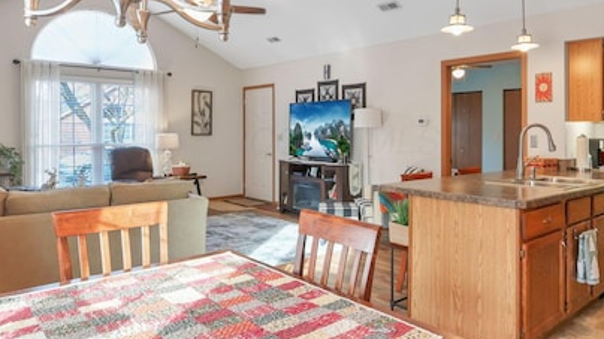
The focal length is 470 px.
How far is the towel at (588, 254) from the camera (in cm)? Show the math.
Edges: (589, 229), (589, 285)
Actual size ≈ 35.0 cm
Size in pixels = 285 − 229 = 56 px
Depth = focal length × actual size ÷ size in pixels = 470 × 35.0 ÷ 56 = 293.8 cm
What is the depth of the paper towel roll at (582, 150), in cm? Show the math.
Edges: (582, 134), (582, 170)
Actual size ≈ 32.4 cm
Size in pixels = 170 − 134 = 36 px
Depth = focal length × actual size ÷ size in pixels = 470 × 32.4 ÷ 36 = 423.0 cm
